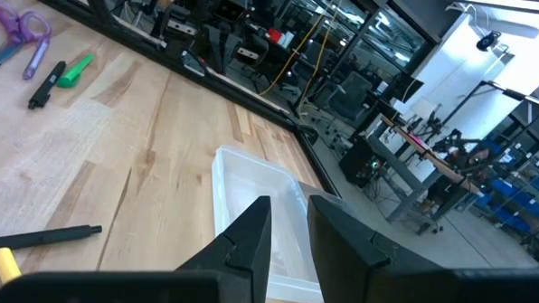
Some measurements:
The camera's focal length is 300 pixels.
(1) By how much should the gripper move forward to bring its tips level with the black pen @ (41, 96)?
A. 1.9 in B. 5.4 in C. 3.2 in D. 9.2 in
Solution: D.
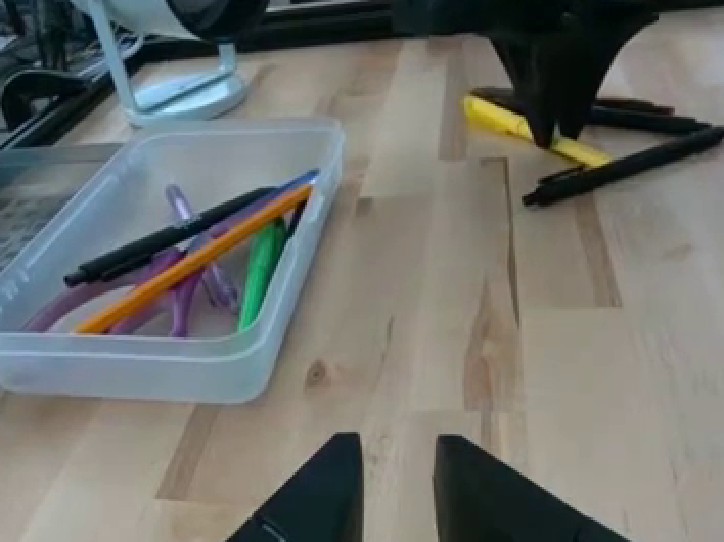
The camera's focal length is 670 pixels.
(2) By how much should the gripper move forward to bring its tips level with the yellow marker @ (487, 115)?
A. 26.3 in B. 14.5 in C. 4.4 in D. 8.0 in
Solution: B.
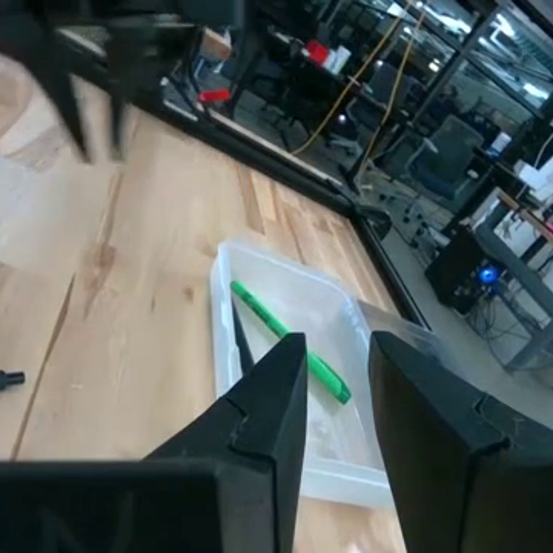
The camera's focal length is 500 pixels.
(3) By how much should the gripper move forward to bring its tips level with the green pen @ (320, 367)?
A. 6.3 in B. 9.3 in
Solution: B.
